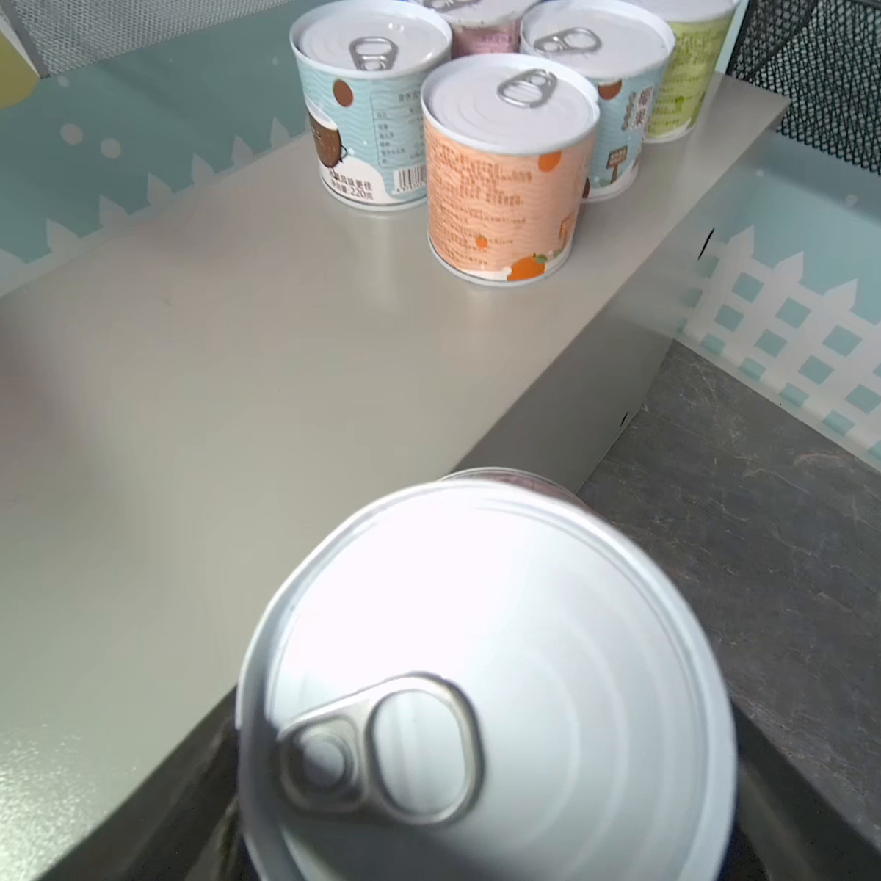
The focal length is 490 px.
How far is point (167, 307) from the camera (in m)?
0.222
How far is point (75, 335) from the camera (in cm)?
21.1
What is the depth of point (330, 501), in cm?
17.6
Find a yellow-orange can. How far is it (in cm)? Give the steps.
Location: (510, 108)
Opposite edges: (427, 169), (586, 169)
Apparent size = 586 − 427 = 159 px
True size ≈ 6.6 cm
Distance = focal length × true size ÷ apparent size = 490 × 6.6 ÷ 159 = 20.3 cm
